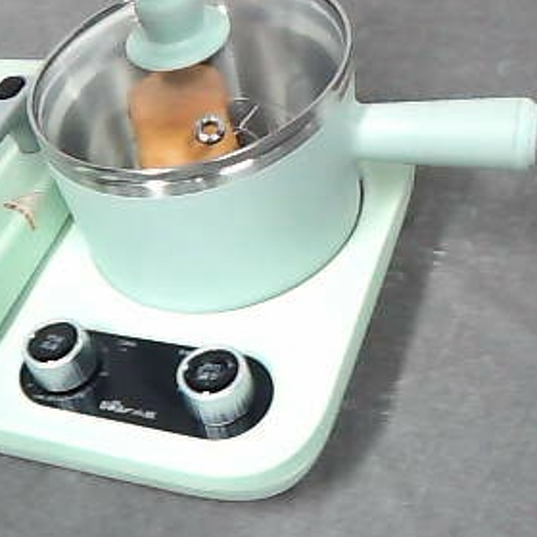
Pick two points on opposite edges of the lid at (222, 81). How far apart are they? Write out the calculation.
True span ≈ 15.7 cm
Edges: (35, 81), (350, 81)
Apparent span = 350 - 35 = 315 px
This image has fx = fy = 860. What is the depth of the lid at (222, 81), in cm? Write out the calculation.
Distance from the camera = focal length · true span / apparent span = 860 · 15.7 / 315 = 42.9 cm
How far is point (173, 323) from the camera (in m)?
0.443
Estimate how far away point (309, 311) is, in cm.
42.6
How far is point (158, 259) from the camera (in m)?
0.417
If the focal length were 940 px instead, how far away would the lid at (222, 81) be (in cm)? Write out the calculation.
Distance from the camera = focal length · true span / apparent span = 940 · 15.7 / 315 = 46.9 cm
